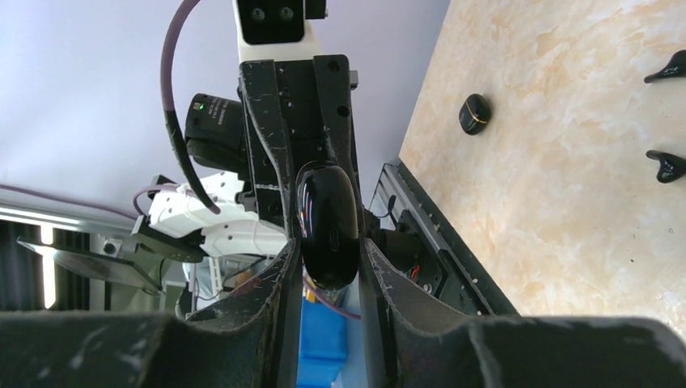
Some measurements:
(1) sideways move needed to align with the small glossy black earbud at pixel (670, 169)? Give it in cm. Positive means right.
Solution: 21.1
(2) How far is it, along the gripper's heading, from the fingertips to the small glossy black earbud at pixel (670, 169)? Give it in cm.
Solution: 7.3
